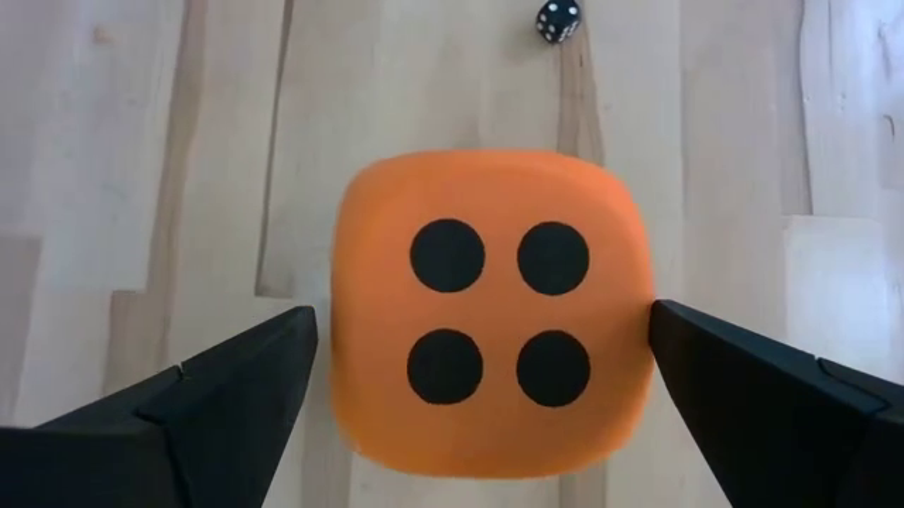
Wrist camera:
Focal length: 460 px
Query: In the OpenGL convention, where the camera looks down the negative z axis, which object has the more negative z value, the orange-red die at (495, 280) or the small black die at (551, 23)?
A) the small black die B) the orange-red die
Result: A
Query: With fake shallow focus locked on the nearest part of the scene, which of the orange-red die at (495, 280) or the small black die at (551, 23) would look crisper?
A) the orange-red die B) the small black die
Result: A
